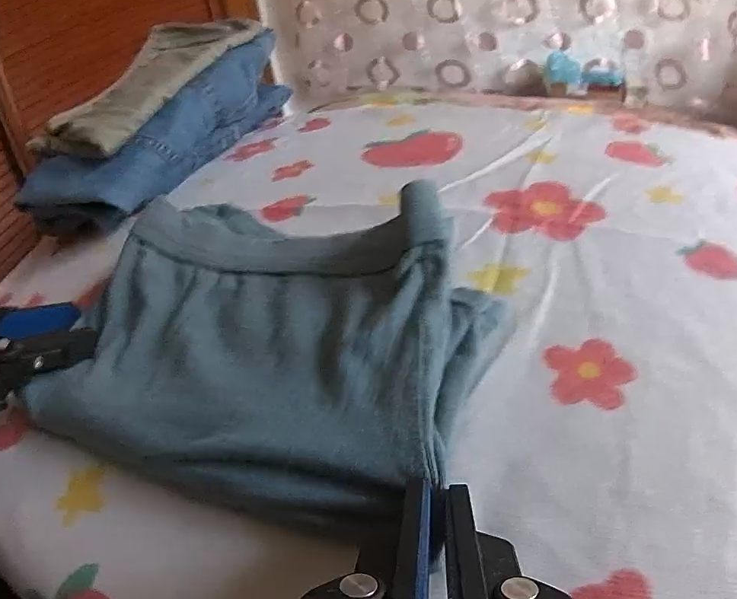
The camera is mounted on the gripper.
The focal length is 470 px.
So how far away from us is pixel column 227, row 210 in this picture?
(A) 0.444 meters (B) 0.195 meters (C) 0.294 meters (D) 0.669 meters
(C)
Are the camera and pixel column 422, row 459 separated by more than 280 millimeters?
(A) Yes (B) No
(B)
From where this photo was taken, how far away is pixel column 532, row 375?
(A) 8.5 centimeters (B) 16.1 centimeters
(B)
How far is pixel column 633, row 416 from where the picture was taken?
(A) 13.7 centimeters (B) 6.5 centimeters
(A)
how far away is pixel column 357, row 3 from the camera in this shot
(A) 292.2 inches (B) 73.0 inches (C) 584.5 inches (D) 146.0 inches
(B)
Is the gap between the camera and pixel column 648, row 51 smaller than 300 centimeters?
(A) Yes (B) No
(A)
